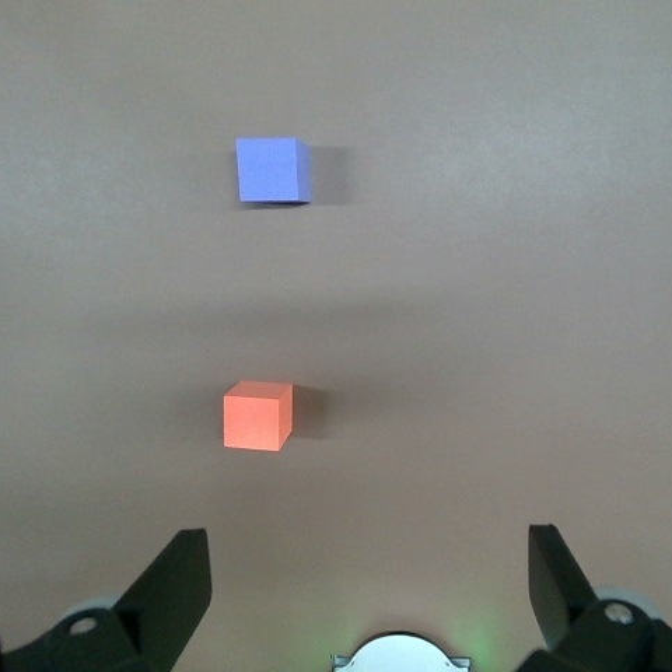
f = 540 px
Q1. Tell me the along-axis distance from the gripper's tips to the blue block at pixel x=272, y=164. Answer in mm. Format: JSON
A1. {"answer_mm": 390}

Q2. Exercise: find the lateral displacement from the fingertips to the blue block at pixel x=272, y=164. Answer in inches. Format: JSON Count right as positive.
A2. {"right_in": -4.5}

